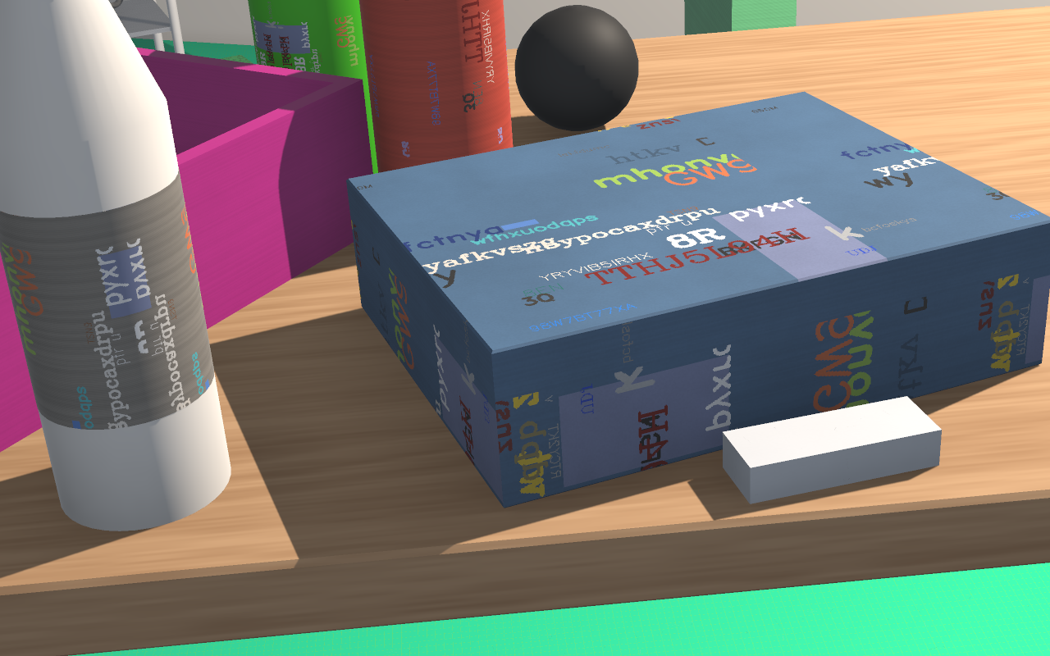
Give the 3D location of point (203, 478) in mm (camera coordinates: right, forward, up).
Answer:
(-110, 514, -52)

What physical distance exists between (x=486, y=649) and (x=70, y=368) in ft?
4.381

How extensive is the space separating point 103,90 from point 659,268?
0.645 feet

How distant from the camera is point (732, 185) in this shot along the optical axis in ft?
1.942

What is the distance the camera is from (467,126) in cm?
68.6

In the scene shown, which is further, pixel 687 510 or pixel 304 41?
pixel 304 41

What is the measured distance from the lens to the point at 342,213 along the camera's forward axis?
707 millimetres

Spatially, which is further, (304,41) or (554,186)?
(304,41)

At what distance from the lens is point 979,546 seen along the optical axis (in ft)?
1.647

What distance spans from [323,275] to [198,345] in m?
0.189

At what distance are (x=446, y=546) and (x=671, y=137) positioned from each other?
23.8 cm

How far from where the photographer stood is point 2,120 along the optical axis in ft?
1.466

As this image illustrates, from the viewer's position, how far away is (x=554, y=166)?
62.3 centimetres

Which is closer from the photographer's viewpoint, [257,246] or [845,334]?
[845,334]

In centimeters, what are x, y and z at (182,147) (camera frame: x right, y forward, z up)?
(-17.7, 77.2, 9.3)

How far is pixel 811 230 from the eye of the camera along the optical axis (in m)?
0.548

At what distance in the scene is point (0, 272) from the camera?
0.543 meters
